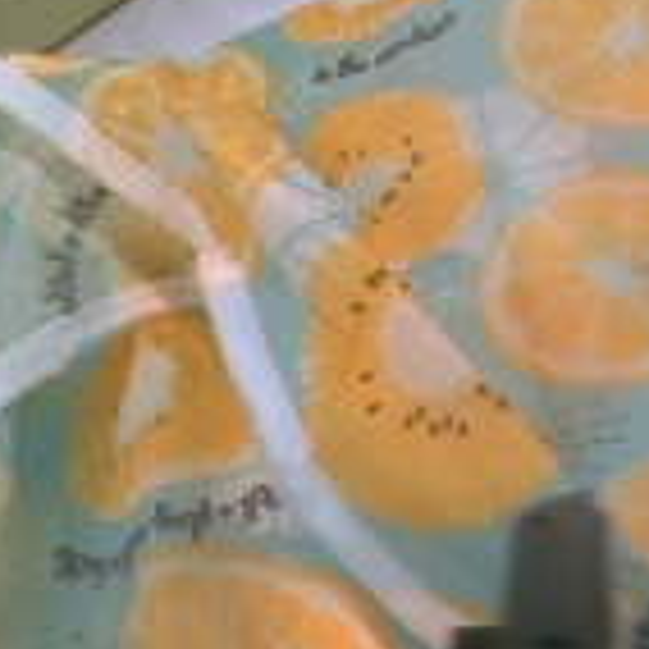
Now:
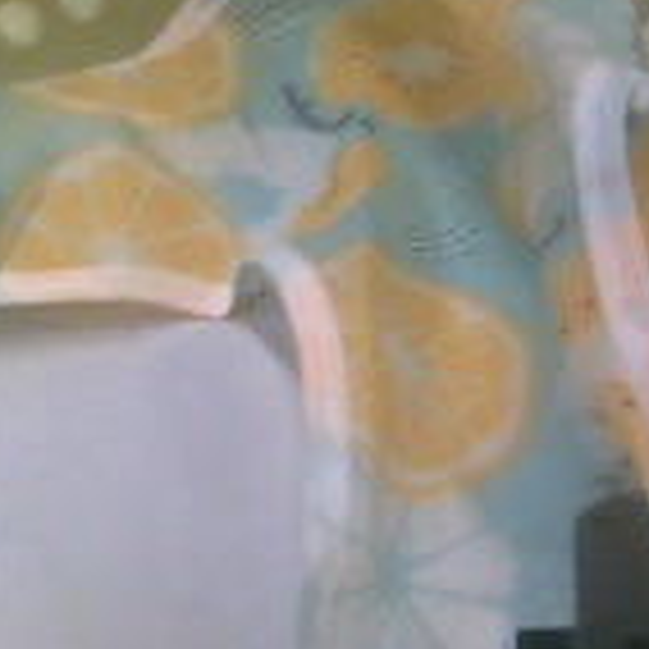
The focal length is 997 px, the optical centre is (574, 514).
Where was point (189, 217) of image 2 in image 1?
out of view
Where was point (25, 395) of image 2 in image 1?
out of view
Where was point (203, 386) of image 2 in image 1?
out of view
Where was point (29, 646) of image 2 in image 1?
out of view
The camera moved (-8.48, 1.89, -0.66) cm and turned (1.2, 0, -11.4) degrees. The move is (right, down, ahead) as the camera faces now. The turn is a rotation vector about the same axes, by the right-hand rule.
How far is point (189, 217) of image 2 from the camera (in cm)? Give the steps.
Same point in image 1: out of view, so can't triangulate
Depth by eye ≈ 20.0 cm
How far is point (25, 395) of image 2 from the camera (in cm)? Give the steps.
Same point in image 1: out of view, so can't triangulate
Depth by eye ≈ 18.9 cm
